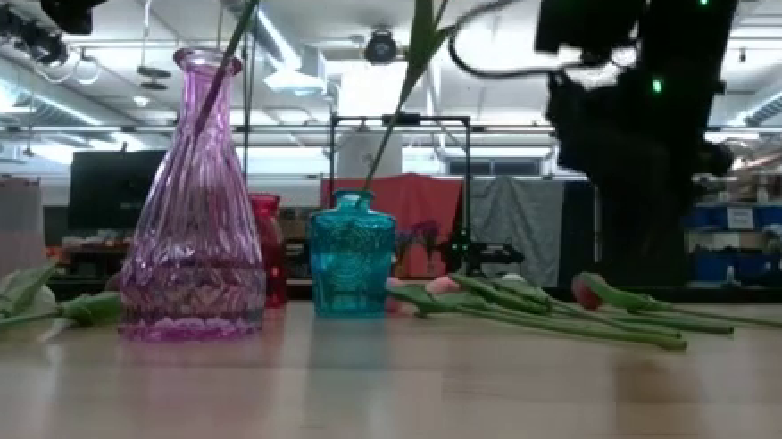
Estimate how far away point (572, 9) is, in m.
0.39
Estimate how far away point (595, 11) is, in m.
0.39
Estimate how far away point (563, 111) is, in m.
0.43
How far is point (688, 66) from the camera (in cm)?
38.3
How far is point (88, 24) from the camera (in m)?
0.48
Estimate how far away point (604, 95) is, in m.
0.42
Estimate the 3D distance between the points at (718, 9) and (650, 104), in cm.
7.1
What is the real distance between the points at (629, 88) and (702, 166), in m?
0.12
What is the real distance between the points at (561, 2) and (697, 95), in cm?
10.9
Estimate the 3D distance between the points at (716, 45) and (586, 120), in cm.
9.7
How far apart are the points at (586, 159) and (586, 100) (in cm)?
7.9
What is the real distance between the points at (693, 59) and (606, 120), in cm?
6.9
